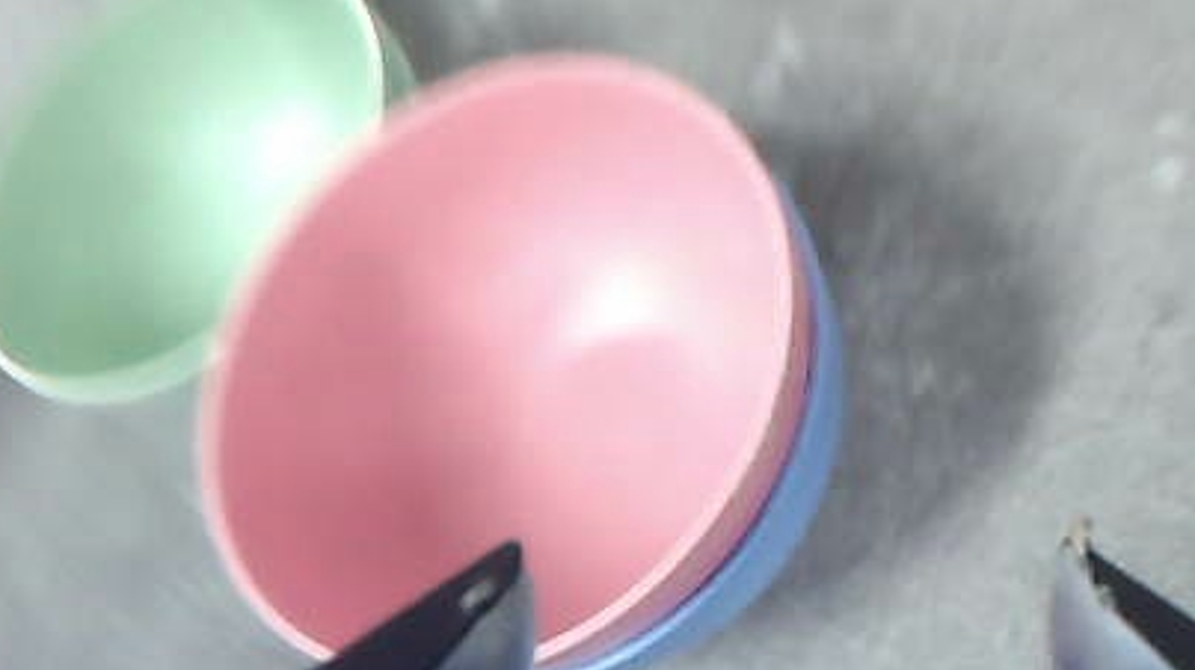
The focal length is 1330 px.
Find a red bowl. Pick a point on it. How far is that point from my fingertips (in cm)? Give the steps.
Where the fingertips would meet: at (793, 577), depth ≈ 13.4 cm
Red bowl: at (508, 342), depth ≈ 38.5 cm
Forward = object depth - fingertip depth = 38.5 - 13.4 = 25.1 cm
Right of the fingertips ≈ -8.3 cm
Down from the fingertips ≈ -1.9 cm
Distance = √(forward² + right² + down²) = √(25.1² + (-8.3)² + (-1.9)²) = 26.5 cm
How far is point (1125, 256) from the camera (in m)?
0.353
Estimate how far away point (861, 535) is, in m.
0.351
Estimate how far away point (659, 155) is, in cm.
34.0
